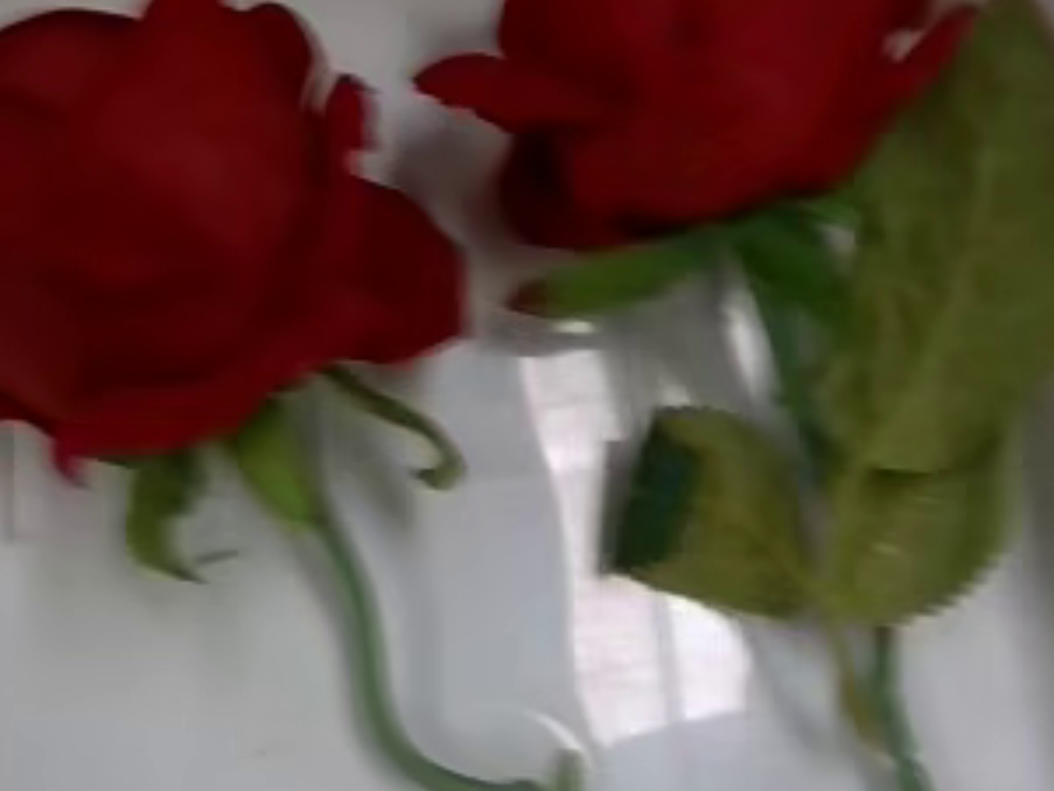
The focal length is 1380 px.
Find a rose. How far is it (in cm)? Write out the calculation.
Pixel: (183, 218)
Edge pixels: (20, 23), (201, 436)
Size in the image = sqrt((201 - 20)**2 + (436 - 23)**2) = 451 px
True size ~ 6.5 cm
Distance = focal length * true size / size in the image = 1380 * 6.5 / 451 = 19.9 cm
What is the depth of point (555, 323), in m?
0.25
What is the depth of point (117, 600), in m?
0.23
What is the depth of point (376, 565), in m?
0.23
